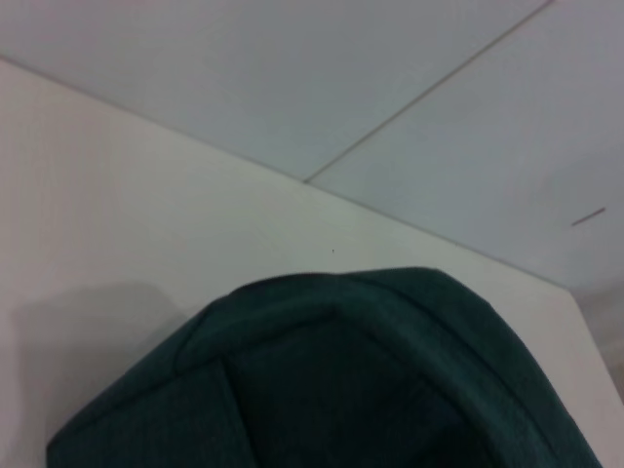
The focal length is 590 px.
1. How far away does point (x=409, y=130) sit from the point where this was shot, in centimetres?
It's 49.9 centimeters away.
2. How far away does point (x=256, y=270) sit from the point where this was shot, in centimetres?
It's 44.0 centimeters away.
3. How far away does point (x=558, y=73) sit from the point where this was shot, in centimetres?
It's 47.2 centimeters away.
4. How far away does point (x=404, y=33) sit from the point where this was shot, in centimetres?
It's 40.2 centimeters away.
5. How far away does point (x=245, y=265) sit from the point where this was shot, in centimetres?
It's 43.5 centimeters away.
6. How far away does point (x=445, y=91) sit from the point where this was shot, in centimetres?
It's 46.2 centimeters away.
